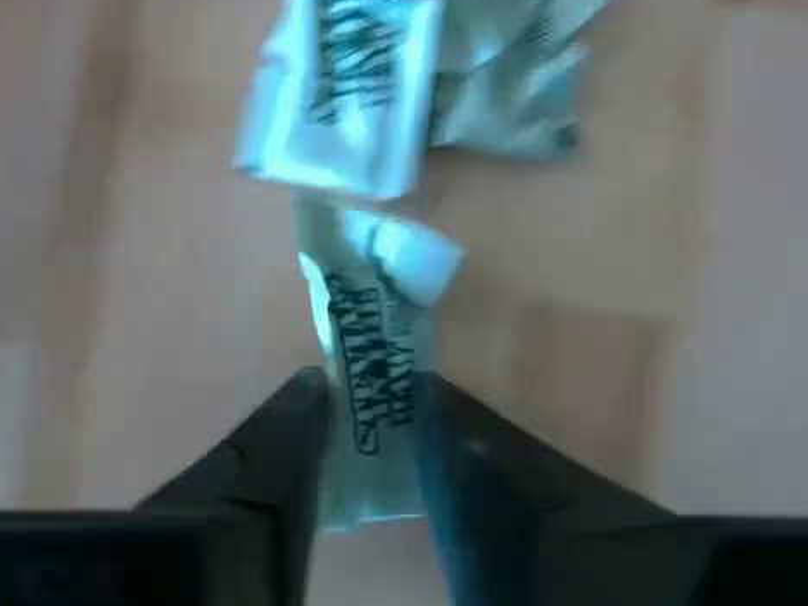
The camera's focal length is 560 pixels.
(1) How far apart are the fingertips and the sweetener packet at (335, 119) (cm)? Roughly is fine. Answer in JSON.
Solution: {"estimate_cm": 5}
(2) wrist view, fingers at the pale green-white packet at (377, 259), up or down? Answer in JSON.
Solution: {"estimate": "up"}
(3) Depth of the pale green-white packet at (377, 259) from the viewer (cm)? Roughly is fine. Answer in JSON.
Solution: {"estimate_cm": 9}
